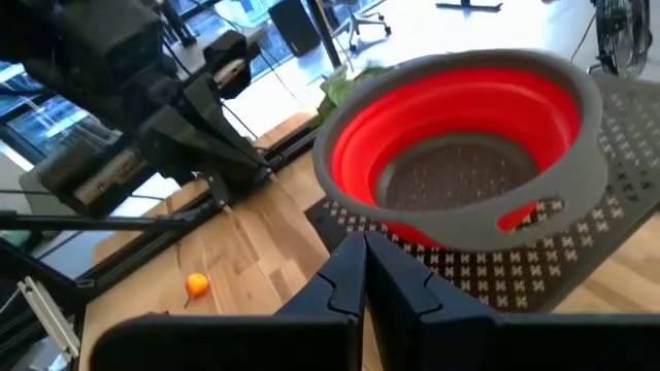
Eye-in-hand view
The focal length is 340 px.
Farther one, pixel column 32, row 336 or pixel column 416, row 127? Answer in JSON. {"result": "pixel column 32, row 336"}
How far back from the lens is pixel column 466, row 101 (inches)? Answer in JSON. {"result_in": 12.4}
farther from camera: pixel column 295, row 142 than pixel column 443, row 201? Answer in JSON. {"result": true}
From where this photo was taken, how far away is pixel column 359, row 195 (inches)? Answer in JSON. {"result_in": 11.1}
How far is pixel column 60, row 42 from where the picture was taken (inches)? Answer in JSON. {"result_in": 8.8}
